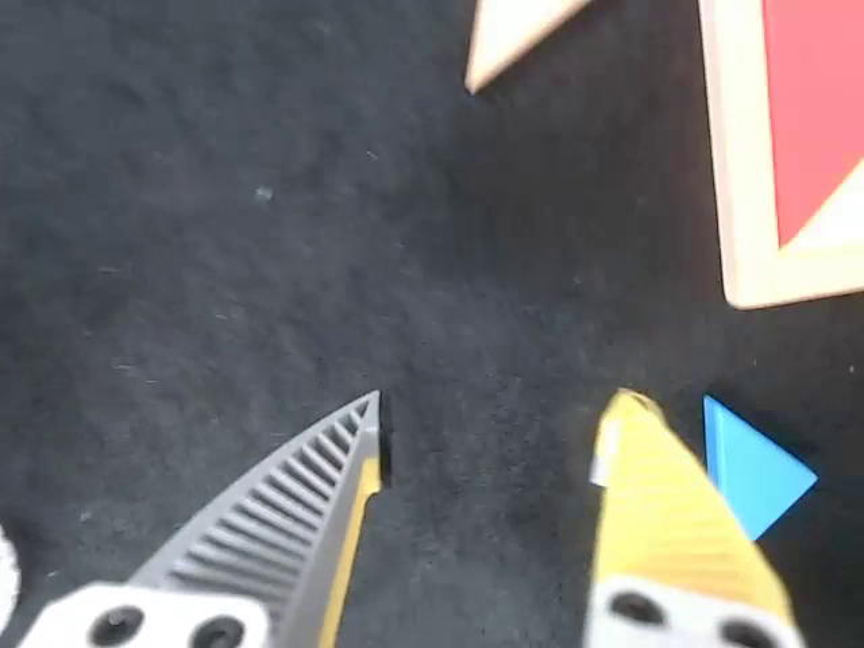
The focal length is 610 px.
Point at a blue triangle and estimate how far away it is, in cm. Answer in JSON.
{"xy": [753, 466], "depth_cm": 15.7}
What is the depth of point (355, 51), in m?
0.145
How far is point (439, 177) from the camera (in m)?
0.151
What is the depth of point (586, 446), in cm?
16.8
